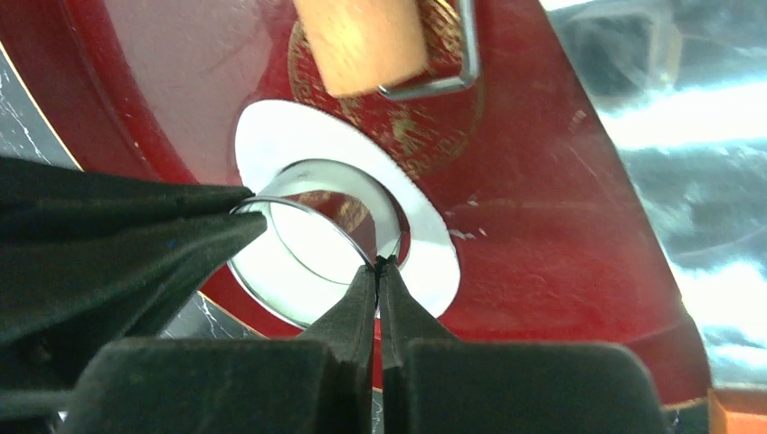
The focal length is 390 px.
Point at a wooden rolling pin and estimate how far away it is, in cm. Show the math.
Position in the image: (365, 40)
Endpoints: (311, 50), (420, 27)
Size in the image = sqrt((420 - 311)^2 + (50 - 27)^2) = 111 px
Actual size ≈ 2.9 cm
Depth = focal length * actual size / size in the image = 390 * 2.9 / 111 = 10.2 cm
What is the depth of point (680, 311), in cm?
14.1
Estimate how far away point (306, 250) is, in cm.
17.9
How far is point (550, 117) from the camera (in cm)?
11.8
